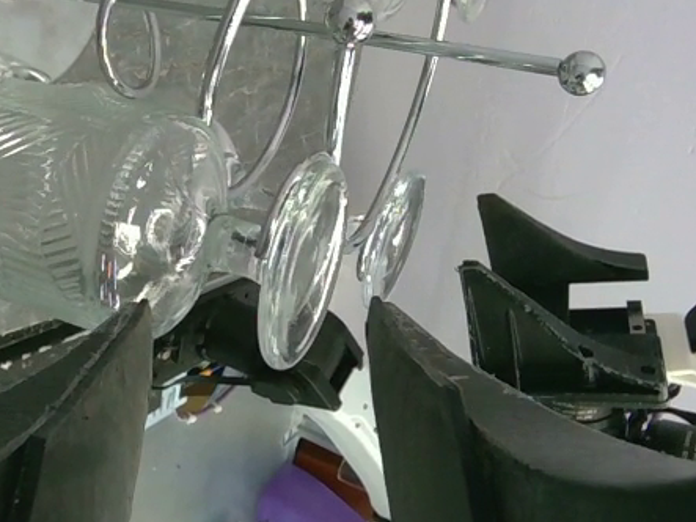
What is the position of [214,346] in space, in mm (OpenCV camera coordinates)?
(-128, 81, 642)

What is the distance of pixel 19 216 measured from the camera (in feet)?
0.546

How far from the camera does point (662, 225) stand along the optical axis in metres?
0.779

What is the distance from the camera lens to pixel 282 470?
38.52 inches

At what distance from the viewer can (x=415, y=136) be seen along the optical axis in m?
0.861

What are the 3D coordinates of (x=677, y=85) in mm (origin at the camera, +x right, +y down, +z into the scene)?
(342, -184, 743)

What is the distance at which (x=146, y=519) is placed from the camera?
2.213 feet

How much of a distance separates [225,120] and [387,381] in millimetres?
506

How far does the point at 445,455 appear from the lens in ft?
0.276

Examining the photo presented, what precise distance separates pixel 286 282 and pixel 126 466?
3.00 inches

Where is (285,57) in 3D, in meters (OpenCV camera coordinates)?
(-0.062, -0.197, 0.648)

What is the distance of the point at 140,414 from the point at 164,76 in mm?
420

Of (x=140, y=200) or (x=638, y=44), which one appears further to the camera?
(x=638, y=44)

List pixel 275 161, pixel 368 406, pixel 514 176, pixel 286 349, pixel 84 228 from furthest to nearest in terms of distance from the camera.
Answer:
pixel 514 176 > pixel 275 161 > pixel 368 406 > pixel 286 349 > pixel 84 228

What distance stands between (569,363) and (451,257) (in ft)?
1.573

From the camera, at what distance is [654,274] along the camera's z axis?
2.600 ft

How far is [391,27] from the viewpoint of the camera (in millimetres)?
838

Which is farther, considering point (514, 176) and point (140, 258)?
point (514, 176)

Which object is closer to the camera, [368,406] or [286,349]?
[286,349]

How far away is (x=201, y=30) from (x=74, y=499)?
0.494 meters

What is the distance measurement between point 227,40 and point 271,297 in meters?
0.077

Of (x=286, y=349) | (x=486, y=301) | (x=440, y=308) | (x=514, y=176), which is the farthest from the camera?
(x=440, y=308)

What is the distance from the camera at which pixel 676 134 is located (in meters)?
0.754
